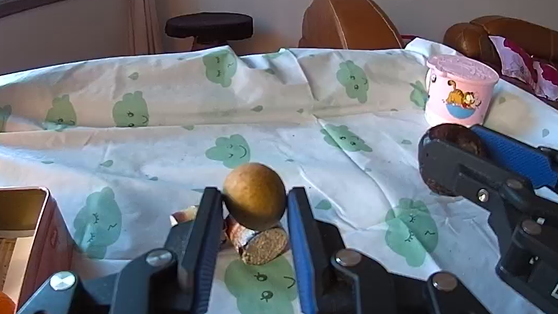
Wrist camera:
(1) How much jaw opening does the small round brown fruit @ <252, 188> require?
[A] 2.3 in [B] 1.4 in [C] 0.9 in
Solution: C
(2) Which of these two is further from the camera: the pink tin @ <459, 85>, the small round brown fruit @ <252, 188>?
[A] the pink tin [B] the small round brown fruit
Solution: A
